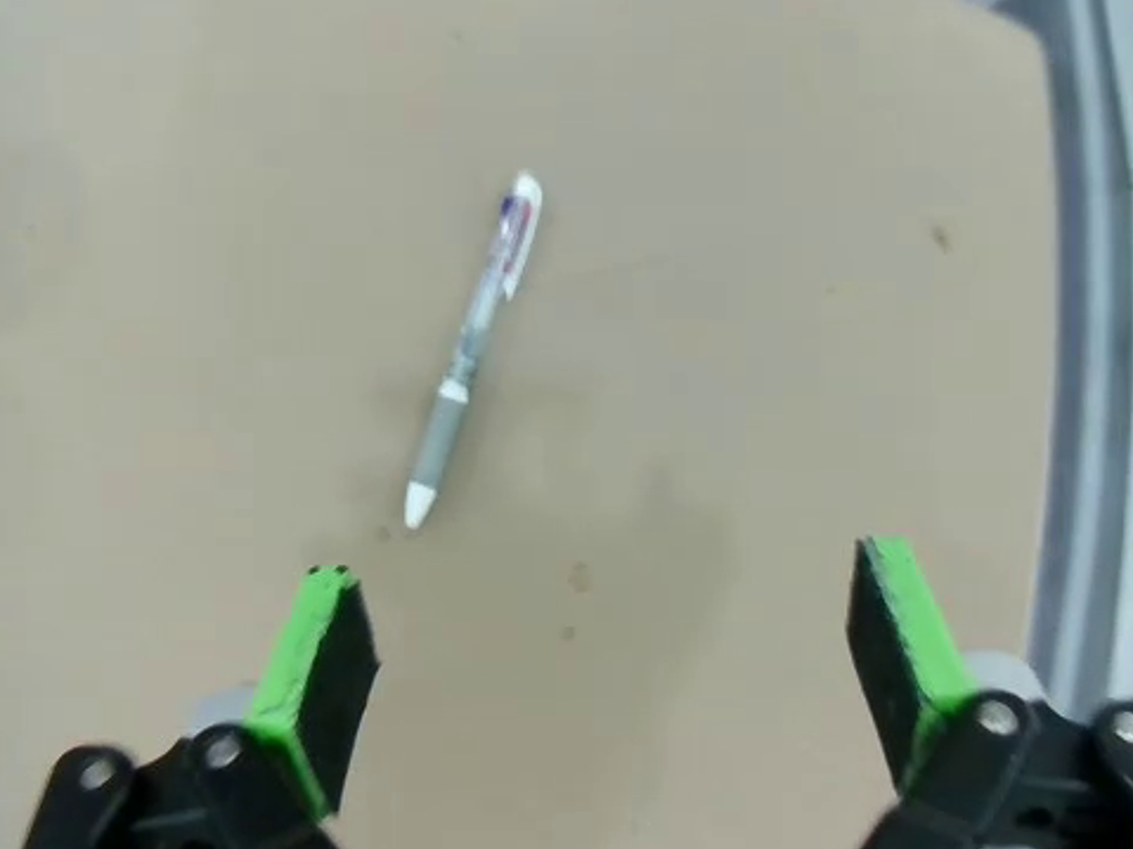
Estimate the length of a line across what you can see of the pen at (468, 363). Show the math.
Real size: about 14.4 cm
Endpoints: (412, 529), (532, 177)
Size in the image = sqrt((532 - 412)^2 + (529 - 177)^2) = 372 px
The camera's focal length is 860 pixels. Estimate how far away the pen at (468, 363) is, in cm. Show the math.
Depth = focal length * real size / size in the image = 860 * 14.4 / 372 = 33.3 cm
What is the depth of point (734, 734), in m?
0.33
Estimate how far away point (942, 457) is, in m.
0.36
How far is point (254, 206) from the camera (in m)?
0.31
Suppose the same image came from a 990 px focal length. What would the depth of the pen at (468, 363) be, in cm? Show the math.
Depth = focal length * real size / size in the image = 990 * 14.4 / 372 = 38.3 cm
